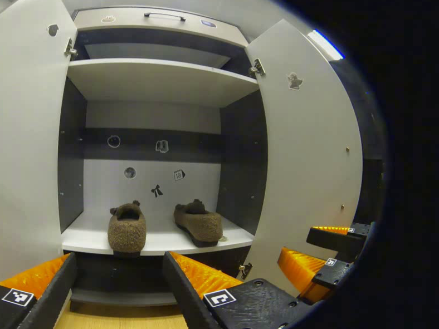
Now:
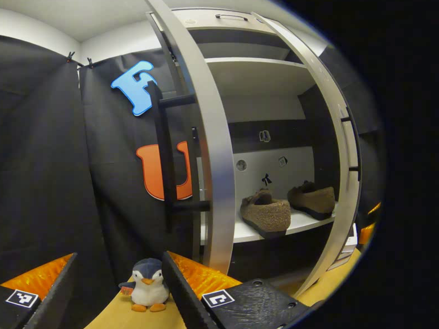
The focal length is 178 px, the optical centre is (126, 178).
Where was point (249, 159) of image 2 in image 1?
[139, 168]
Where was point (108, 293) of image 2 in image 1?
hidden
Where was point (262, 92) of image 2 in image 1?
[172, 100]
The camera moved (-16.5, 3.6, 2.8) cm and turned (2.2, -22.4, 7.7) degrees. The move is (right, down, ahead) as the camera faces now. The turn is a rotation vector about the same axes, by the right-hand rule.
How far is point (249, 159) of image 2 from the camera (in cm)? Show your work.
In image 1: (139, 168)
Lens distortion: too large to triangulate
Estimated depth ≈ 49.0 cm
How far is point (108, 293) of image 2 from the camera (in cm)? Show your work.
In image 1: hidden, so can't triangulate
Estimated depth ≈ 81.0 cm
